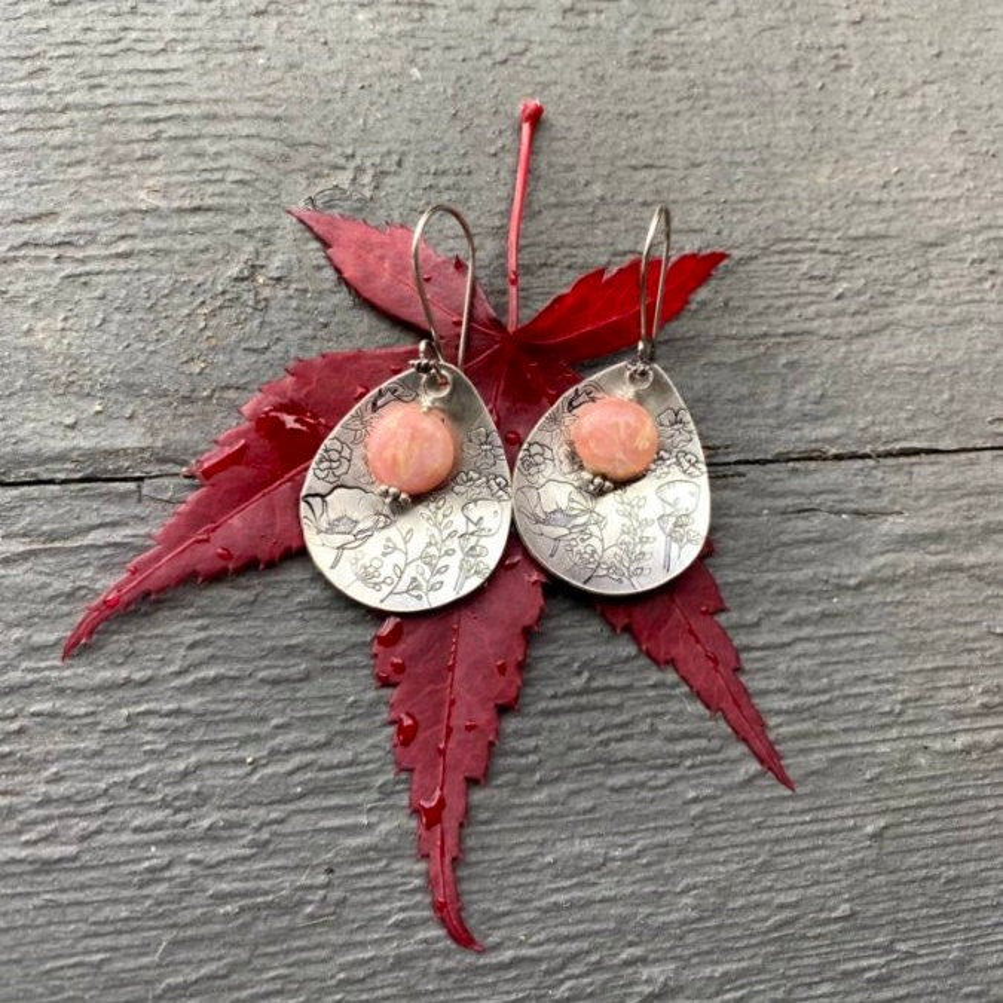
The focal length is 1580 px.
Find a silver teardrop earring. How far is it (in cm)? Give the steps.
Position in the image: (410, 479)
Opposite edges: (387, 609), (461, 217)
Span in pixels = √((461 − 387)² + (609 − 217)²) = 399 px
Physical span ≈ 4.4 cm
Depth = focal length × physical span / span in pixels = 1580 × 4.4 / 399 = 17.4 cm
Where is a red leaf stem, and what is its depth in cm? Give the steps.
Position in the image: (519, 196)
Opposite edges: (510, 330), (531, 101)
Span in pixels = √((531 − 510)² + (330 − 101)²) = 230 px
Physical span ≈ 2.8 cm
Depth = focal length × physical span / span in pixels = 1580 × 2.8 / 230 = 19.2 cm
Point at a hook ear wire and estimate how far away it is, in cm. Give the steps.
Position in the image: (422, 281)
Opposite edges: (439, 204), (458, 369)
Span in pixels = √((458 − 439)² + (369 − 204)²) = 166 px
Physical span ≈ 1.9 cm
Depth = focal length × physical span / span in pixels = 1580 × 1.9 / 166 = 18.1 cm
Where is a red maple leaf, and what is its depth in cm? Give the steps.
Position in the image: (510, 602)
Opposite edges: (385, 234), (474, 947)
Span in pixels = √((474 − 385)² + (947 − 234)²) = 719 px
Physical span ≈ 7.9 cm
Depth = focal length × physical span / span in pixels = 1580 × 7.9 / 719 = 17.4 cm
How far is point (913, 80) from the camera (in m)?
0.204
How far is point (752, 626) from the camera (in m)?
0.181
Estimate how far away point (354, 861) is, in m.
0.170
